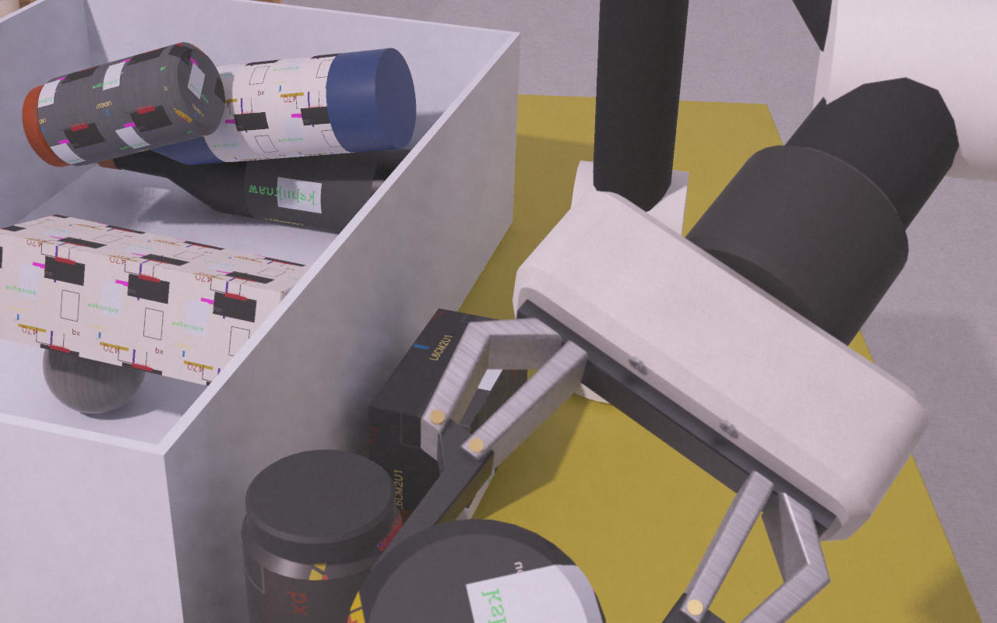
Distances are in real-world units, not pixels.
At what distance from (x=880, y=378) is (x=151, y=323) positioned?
1.565 ft

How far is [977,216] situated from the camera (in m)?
2.697

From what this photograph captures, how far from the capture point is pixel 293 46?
111.4 centimetres

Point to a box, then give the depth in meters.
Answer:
(135, 296), 0.758 meters

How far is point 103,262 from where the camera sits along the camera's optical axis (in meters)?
0.758

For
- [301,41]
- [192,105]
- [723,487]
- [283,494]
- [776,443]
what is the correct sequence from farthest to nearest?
[301,41] > [192,105] > [723,487] > [283,494] > [776,443]

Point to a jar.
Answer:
[315, 535]

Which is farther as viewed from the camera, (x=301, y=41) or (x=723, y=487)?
(x=301, y=41)

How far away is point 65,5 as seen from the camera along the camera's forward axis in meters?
1.122

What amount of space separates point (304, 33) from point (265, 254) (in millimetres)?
193

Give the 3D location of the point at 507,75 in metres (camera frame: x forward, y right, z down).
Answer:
(1.040, 0.007, -0.187)

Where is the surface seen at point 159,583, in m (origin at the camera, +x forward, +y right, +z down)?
(0.598, -0.155, 0.124)

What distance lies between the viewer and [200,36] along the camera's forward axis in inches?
44.65

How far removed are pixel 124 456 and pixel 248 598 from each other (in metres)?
0.093

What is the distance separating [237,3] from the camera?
1.109 metres

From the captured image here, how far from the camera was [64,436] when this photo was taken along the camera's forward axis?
0.569 metres

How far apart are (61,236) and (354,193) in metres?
0.313

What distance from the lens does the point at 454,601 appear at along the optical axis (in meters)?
0.341

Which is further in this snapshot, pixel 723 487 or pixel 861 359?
pixel 723 487
